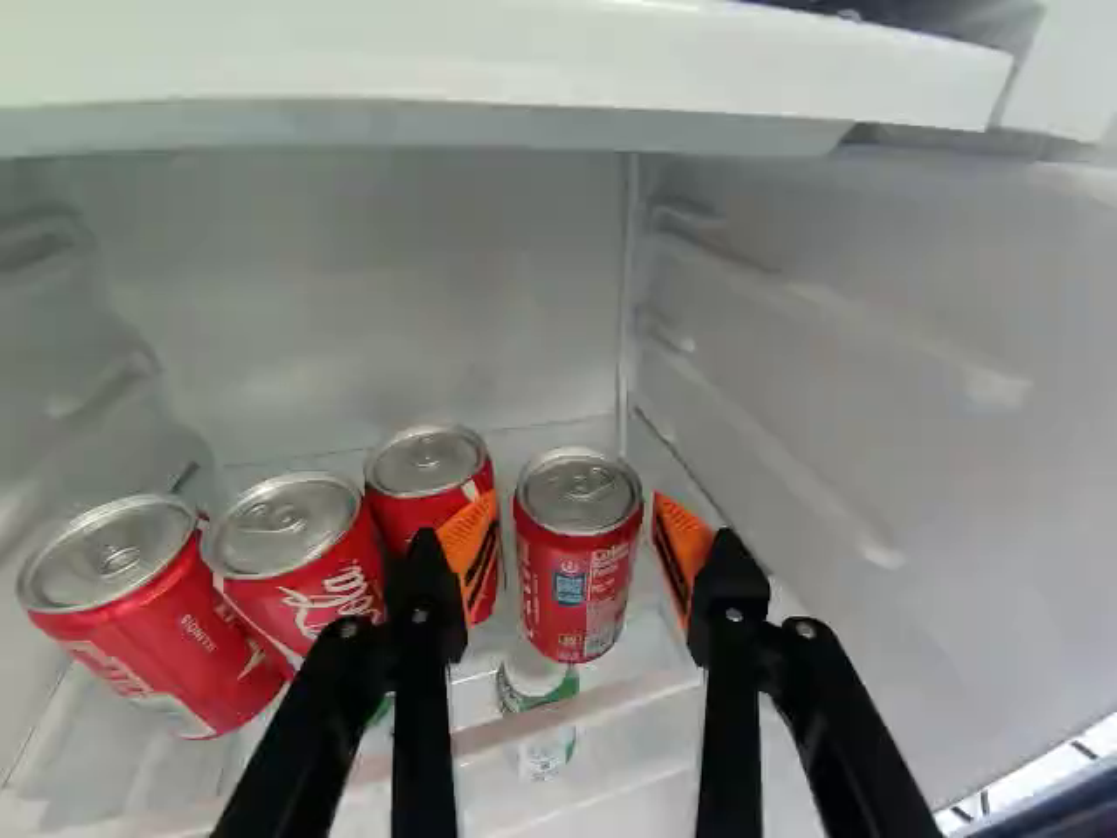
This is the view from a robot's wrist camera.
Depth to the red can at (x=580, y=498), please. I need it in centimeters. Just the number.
17.6
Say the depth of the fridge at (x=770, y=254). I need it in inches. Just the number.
8.8
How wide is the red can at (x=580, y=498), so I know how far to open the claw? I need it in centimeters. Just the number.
5.0
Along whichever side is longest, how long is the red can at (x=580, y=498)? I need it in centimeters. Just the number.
10.9
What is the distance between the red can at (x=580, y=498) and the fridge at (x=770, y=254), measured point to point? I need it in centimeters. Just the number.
16.8
